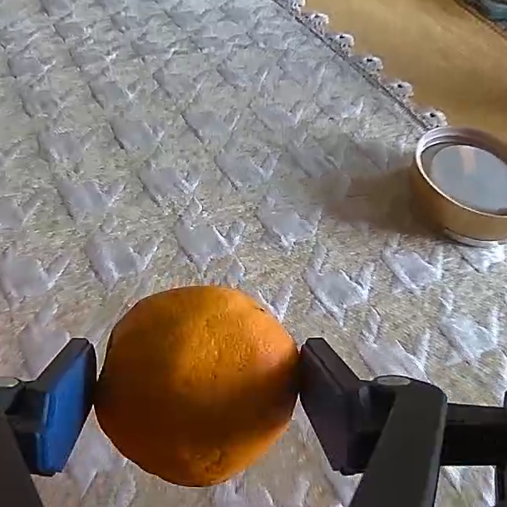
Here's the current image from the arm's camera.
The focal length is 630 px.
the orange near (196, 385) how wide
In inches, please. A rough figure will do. 2 inches
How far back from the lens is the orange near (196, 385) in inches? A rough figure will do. 5 inches
